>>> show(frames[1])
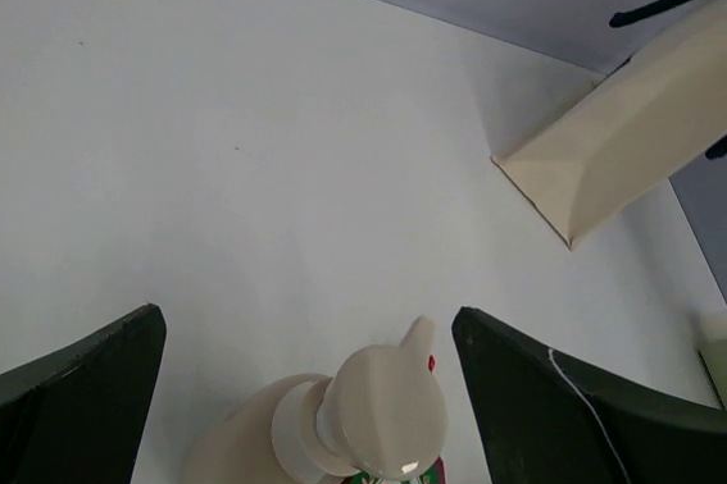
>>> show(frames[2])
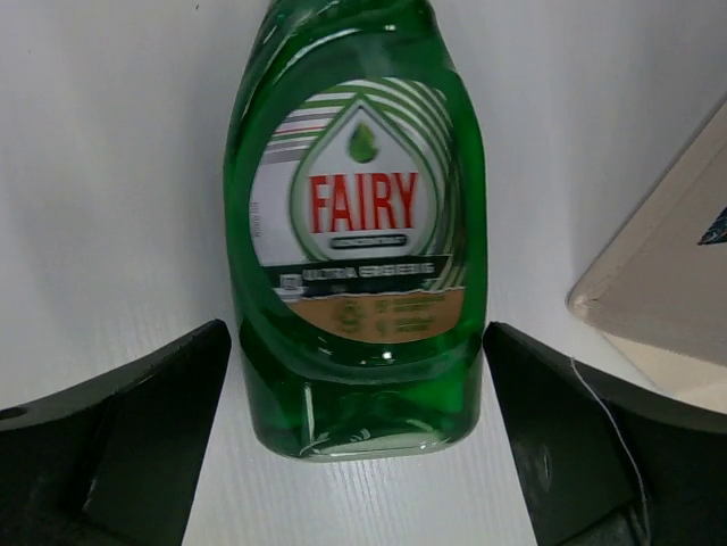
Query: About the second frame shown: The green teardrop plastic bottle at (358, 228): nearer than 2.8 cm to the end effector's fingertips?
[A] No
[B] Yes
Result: A
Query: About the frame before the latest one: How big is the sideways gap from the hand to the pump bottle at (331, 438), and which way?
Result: 0.7 cm to the right.
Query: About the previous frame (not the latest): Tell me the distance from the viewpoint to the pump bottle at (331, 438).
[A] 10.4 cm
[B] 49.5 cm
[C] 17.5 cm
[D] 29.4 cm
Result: C
